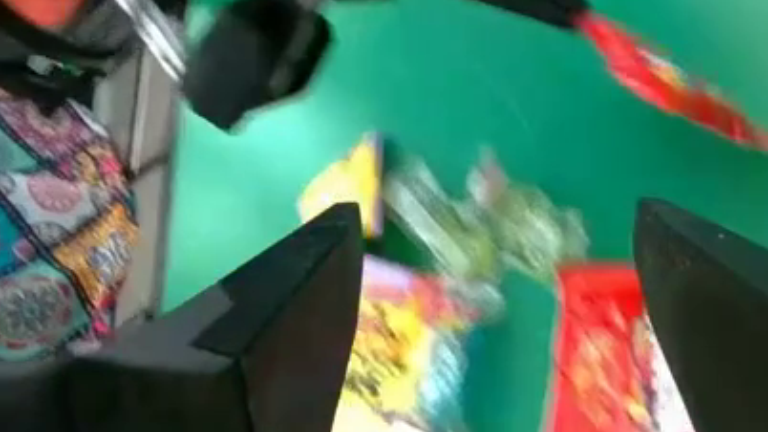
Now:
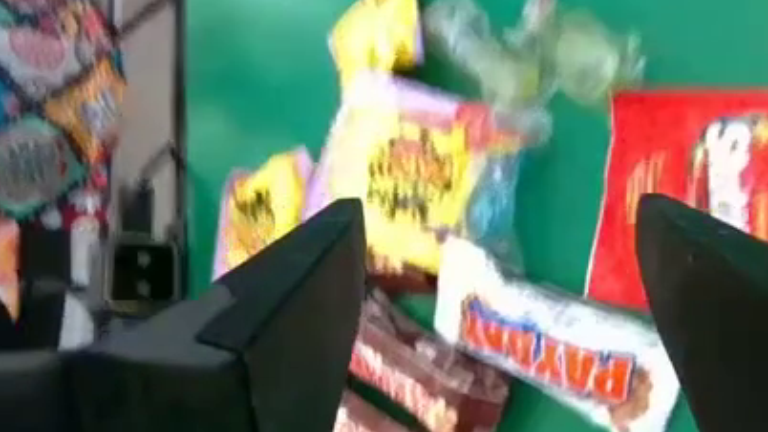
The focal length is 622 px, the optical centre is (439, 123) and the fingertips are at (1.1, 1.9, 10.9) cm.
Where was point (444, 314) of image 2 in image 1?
out of view
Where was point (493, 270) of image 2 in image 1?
out of view
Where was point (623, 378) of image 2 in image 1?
out of view
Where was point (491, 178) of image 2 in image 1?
[442, 357]
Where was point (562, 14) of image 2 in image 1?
[509, 187]
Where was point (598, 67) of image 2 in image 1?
[545, 240]
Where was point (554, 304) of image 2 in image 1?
out of view
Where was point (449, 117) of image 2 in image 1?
[403, 290]
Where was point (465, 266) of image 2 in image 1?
out of view
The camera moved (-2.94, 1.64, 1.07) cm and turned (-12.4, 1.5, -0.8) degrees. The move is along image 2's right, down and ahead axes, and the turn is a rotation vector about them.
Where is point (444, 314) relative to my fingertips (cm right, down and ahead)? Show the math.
Same point in image 1: out of view, so can't triangulate
Depth ≈ 25.8 cm
Right of the camera = (x - centre x) × depth / focal length = (444 - 439) × 25.8 / 622 = 0.2 cm
Down from the camera = (y - centre y) × depth / focal length = (314 - 123) × 25.8 / 622 = 7.9 cm
From the fingertips = (right, down, depth) - fingertips = (0.2, 7.9, 25.8) - (1.1, 1.9, 10.9) = (-0.9, 6.0, 14.9) cm
Is that point where the fingertips would close? no
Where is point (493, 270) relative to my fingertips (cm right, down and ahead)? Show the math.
Same point in image 1: out of view, so can't triangulate
Depth ≈ 25.0 cm
Right of the camera = (x - centre x) × depth / focal length = (493 - 439) × 25.0 / 622 = 2.2 cm
Down from the camera = (y - centre y) × depth / focal length = (270 - 123) × 25.0 / 622 = 5.9 cm
From the fingertips = (right, down, depth) - fingertips = (2.2, 5.9, 25.0) - (1.1, 1.9, 10.9) = (1.1, 4.0, 14.1) cm
Is that point where the fingertips would close? no
